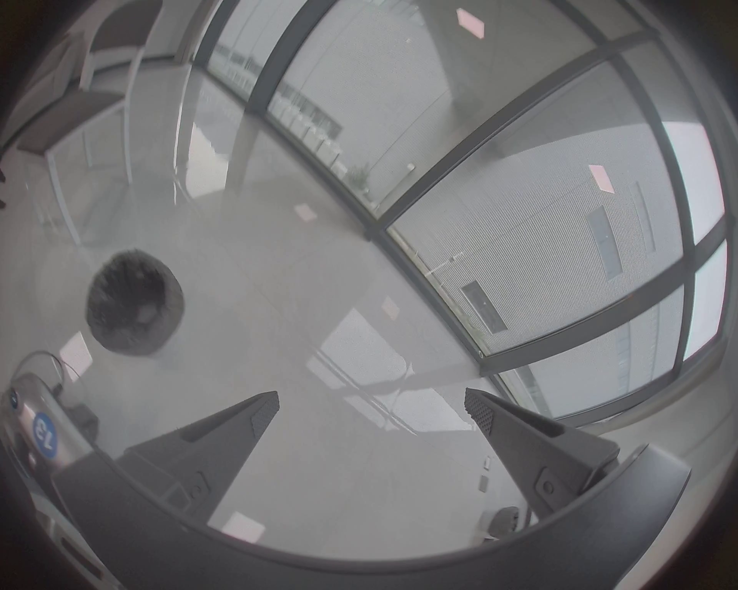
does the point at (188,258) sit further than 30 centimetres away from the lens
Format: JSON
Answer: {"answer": true}
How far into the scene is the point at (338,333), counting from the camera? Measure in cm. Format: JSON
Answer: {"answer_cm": 87.3}
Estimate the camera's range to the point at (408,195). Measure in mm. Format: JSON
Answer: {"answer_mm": 1036}
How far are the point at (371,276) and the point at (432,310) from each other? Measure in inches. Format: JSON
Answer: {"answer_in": 22.7}
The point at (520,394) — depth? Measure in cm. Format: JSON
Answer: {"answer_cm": 144.9}
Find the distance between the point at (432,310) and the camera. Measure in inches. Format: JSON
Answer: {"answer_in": 56.9}
